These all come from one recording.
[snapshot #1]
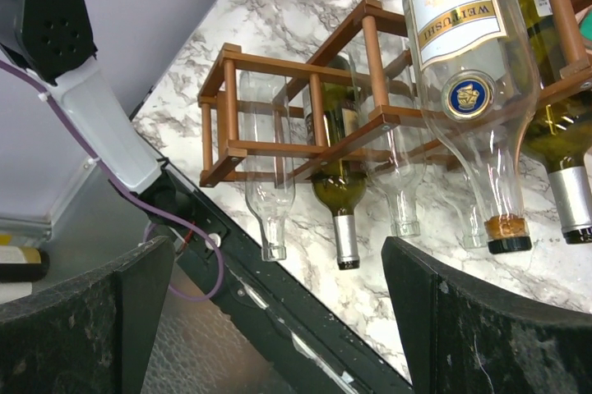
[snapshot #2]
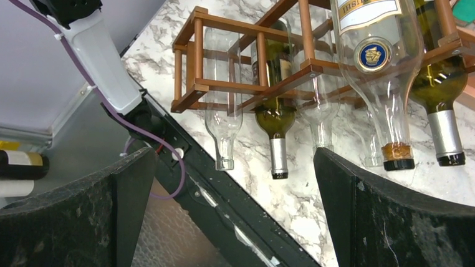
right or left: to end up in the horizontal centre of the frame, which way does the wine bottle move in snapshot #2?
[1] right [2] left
2
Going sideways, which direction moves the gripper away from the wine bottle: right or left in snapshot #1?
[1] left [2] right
1
